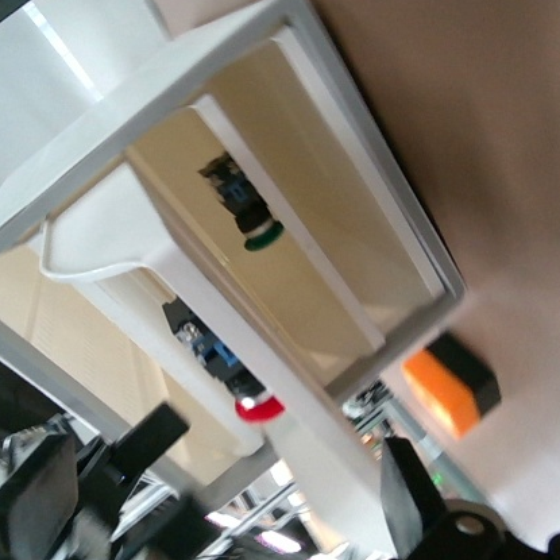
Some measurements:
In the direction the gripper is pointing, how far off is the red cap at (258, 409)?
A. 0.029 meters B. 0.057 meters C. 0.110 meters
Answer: C. 0.110 meters
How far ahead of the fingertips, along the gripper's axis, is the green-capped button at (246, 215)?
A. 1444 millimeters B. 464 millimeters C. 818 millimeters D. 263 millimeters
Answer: D. 263 millimeters
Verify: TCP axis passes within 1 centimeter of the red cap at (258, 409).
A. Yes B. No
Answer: B. No
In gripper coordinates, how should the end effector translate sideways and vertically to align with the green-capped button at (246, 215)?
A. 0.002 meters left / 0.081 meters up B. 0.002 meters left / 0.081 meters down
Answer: A. 0.002 meters left / 0.081 meters up
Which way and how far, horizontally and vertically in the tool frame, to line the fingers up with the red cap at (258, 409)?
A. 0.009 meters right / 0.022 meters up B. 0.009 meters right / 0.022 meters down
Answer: B. 0.009 meters right / 0.022 meters down
